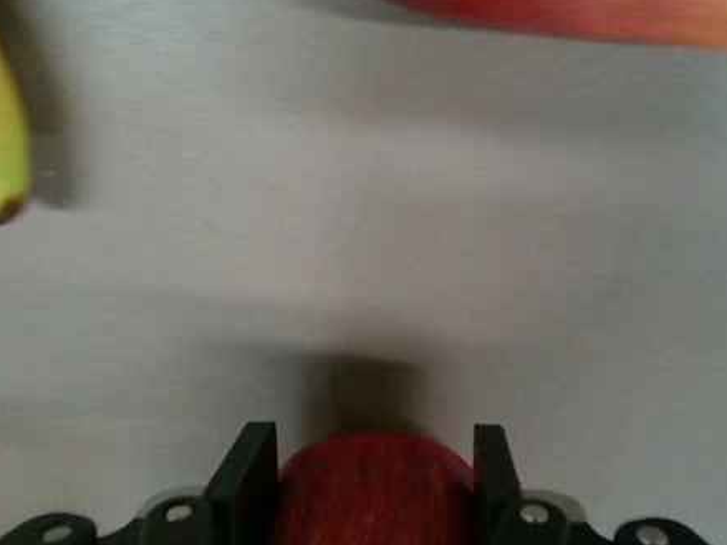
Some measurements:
Input: Tell me how far into the scene the spot at <53, 363> sits, measured from the camera.
Output: 18.5 cm
Input: Is the spot at <486, 95> more than 10 cm from where the picture was taken?
Output: yes
Input: Q: distance between the spot at <126, 386> and the spot at <439, 370>?
Output: 8.8 cm
Input: Distance from the spot at <474, 416> to the spot at <85, 328>?
Output: 11.0 cm
Input: Quick check: how far is the spot at <53, 363> from the spot at <292, 414>?
Output: 6.7 cm
